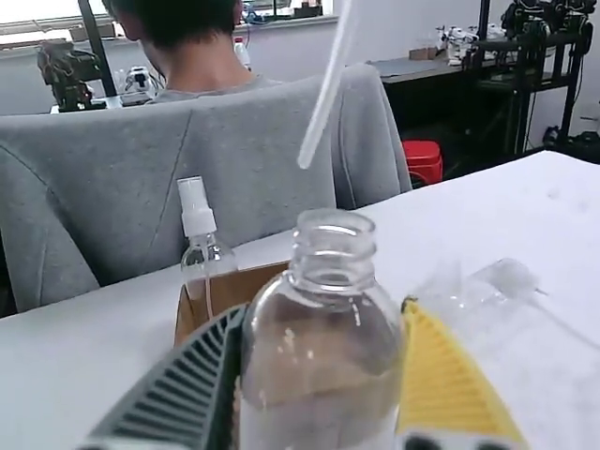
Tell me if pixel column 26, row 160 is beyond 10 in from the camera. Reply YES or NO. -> YES
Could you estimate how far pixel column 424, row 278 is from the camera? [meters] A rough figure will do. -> 0.43
